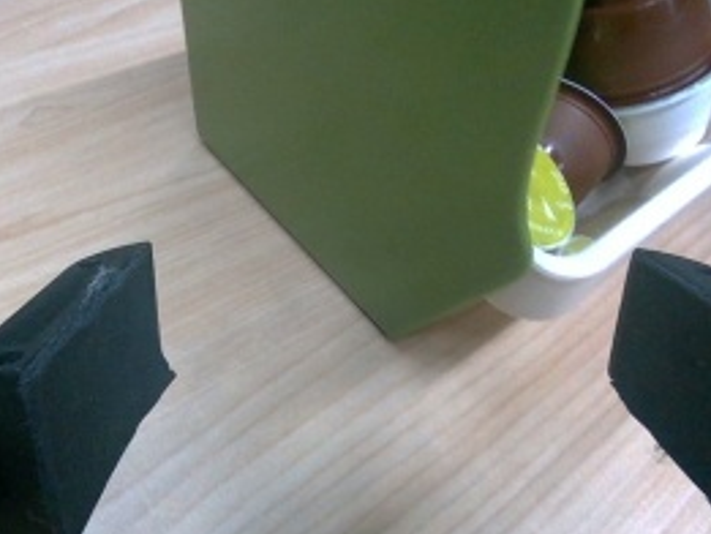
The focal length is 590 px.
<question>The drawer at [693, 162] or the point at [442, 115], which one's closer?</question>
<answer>the point at [442, 115]</answer>
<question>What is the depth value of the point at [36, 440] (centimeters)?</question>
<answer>roughly 6.4 centimeters</answer>
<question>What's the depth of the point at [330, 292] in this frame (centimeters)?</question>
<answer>roughly 19.7 centimeters</answer>
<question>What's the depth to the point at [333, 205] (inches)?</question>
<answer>roughly 6.8 inches</answer>
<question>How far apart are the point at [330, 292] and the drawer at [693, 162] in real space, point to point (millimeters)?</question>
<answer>roughly 113 millimeters</answer>
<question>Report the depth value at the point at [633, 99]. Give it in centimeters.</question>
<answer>roughly 18.1 centimeters</answer>
